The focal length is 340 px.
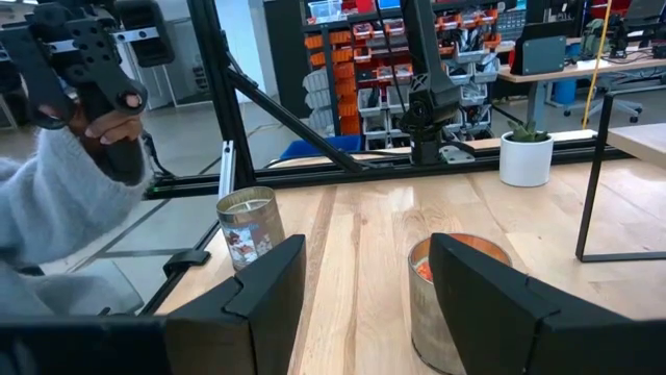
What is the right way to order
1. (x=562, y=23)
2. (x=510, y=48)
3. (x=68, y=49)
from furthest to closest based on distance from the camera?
(x=510, y=48)
(x=562, y=23)
(x=68, y=49)

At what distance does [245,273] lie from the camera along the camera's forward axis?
0.250 ft

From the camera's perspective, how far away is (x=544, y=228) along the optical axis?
42.4 centimetres

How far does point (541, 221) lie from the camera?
0.439 meters

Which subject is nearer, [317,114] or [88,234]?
[88,234]

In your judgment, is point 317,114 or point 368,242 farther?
point 317,114

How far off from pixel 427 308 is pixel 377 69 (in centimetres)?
220.5

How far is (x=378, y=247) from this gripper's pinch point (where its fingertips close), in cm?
33.5

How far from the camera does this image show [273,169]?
71.0cm

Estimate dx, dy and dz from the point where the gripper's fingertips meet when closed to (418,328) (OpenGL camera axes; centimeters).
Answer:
(5.8, -9.4, -16.4)

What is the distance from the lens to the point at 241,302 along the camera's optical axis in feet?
0.204

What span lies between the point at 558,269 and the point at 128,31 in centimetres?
46.9

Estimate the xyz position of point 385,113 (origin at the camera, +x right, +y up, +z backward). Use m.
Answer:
(0.334, 0.500, -2.193)

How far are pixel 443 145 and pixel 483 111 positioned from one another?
1.670 m

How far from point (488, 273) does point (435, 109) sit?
530mm

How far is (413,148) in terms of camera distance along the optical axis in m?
0.628

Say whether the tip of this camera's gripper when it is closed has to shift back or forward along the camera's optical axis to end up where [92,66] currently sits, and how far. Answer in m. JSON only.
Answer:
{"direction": "forward", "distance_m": 0.148}

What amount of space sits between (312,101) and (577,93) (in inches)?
111.43

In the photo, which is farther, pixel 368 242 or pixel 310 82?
pixel 310 82

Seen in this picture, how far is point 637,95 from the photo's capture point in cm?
331.2

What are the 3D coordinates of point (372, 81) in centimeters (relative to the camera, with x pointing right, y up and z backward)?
(25.5, 72.9, -227.0)

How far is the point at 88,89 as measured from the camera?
27.2cm

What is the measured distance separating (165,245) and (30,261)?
78.13 inches

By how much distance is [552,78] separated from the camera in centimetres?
186.6

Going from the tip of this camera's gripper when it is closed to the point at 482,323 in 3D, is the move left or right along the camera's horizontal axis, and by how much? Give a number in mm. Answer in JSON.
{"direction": "right", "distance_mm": 23}

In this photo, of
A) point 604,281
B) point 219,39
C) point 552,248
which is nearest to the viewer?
point 604,281

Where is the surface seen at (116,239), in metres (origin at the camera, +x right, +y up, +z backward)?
(-1.531, -0.345, -2.340)
